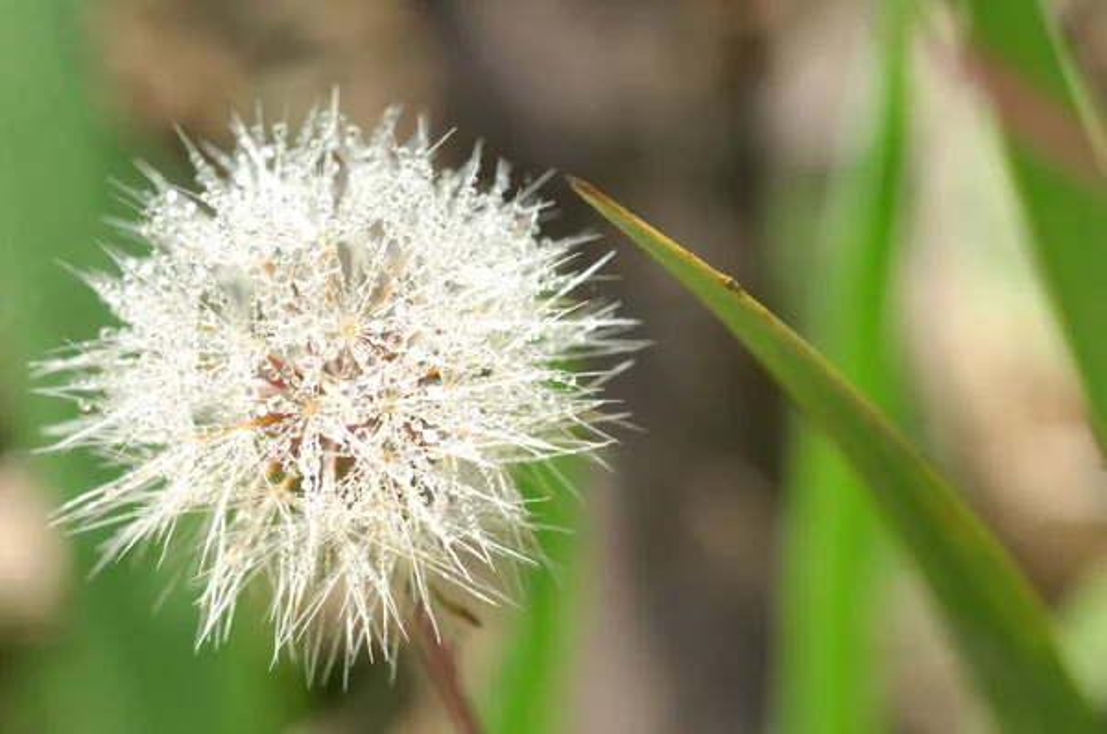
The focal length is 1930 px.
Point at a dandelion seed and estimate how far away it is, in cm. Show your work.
Location: (334, 380)
Endpoints: (107, 557), (539, 203)
Span in pixels = sqrt((539 - 107)**2 + (557 - 203)**2) = 559 px
Actual span ~ 3.5 cm
Depth = focal length * actual span / span in pixels = 1930 * 3.5 / 559 = 12.1 cm
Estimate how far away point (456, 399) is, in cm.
11.7
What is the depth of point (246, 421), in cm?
11.8
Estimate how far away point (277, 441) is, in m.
0.116
